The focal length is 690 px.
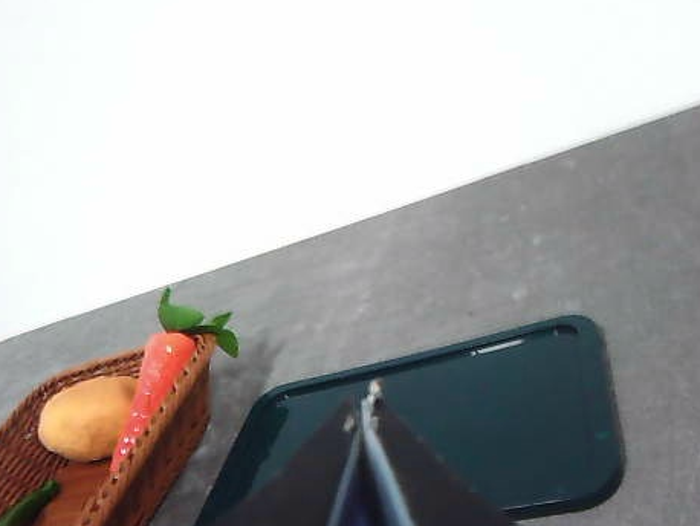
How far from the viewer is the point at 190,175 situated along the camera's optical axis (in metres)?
0.825

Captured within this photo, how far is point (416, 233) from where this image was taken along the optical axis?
0.710 m

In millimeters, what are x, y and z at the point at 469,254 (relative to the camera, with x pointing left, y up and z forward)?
(-108, 8, 617)

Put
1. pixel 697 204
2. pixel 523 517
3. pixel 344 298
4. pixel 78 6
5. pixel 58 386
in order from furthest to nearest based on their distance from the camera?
1. pixel 78 6
2. pixel 344 298
3. pixel 58 386
4. pixel 697 204
5. pixel 523 517

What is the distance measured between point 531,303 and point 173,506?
0.295 m

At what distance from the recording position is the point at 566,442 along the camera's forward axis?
37.1 cm

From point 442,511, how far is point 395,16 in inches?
26.57

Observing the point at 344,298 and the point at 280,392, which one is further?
the point at 344,298

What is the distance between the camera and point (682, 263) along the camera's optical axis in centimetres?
47.0

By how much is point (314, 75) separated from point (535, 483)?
51.8cm

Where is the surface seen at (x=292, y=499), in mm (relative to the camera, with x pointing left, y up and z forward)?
(7, -31, 89)

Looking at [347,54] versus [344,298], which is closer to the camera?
[344,298]

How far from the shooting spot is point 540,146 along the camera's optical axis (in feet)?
2.397

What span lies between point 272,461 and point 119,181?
1.619 ft

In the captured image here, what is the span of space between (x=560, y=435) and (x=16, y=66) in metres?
0.729

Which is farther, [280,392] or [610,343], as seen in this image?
[280,392]

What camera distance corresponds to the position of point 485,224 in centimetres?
65.7

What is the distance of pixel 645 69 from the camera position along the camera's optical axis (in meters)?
0.677

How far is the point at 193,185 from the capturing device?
0.831 m

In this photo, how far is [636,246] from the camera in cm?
51.1

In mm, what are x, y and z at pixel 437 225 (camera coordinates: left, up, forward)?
(-90, 38, 702)

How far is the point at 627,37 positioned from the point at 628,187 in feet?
0.550

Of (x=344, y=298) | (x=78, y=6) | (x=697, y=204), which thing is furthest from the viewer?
(x=78, y=6)
